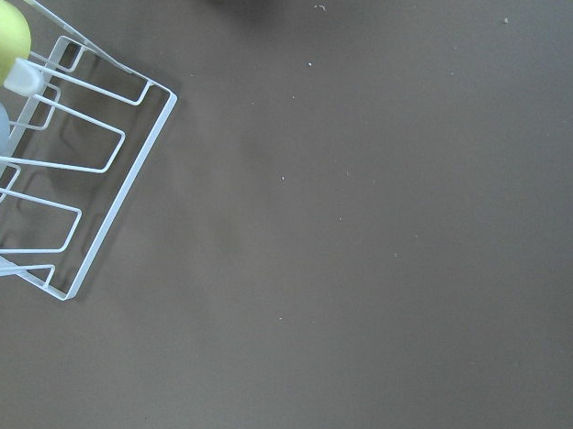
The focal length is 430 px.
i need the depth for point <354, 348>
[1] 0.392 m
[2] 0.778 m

1

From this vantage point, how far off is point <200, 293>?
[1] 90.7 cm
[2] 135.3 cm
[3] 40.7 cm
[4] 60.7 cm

3

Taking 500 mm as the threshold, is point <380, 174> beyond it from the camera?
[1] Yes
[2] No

2

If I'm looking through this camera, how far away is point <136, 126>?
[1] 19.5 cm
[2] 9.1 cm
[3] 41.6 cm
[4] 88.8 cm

3

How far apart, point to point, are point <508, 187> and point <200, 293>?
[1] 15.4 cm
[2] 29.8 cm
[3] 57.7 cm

2

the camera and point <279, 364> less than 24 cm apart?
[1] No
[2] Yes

1

